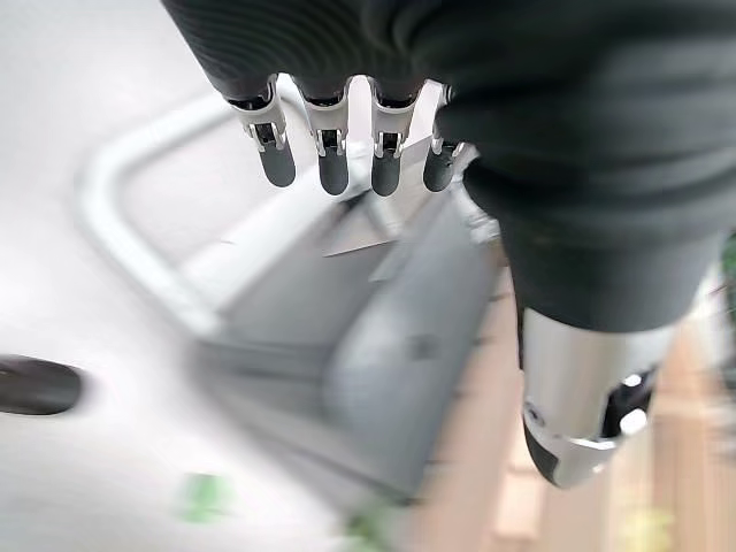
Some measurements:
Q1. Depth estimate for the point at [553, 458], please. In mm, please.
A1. 106

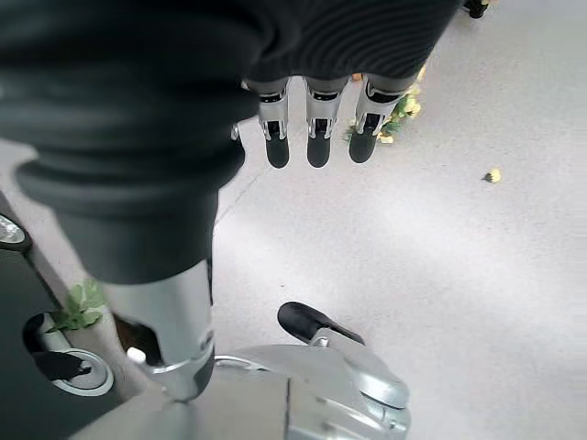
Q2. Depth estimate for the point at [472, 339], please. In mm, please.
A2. 547

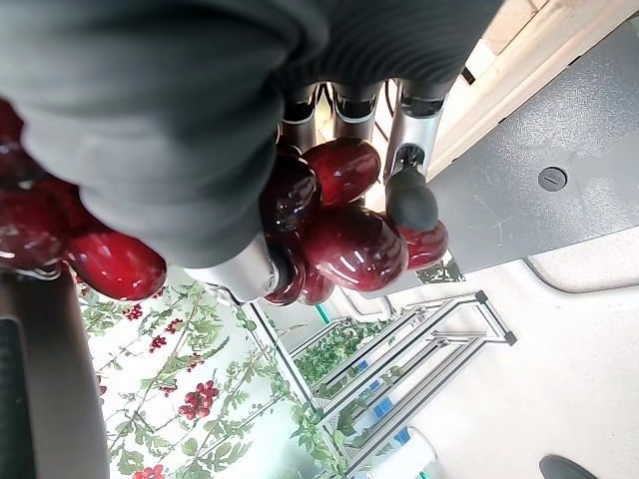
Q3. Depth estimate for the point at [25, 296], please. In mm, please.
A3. 119

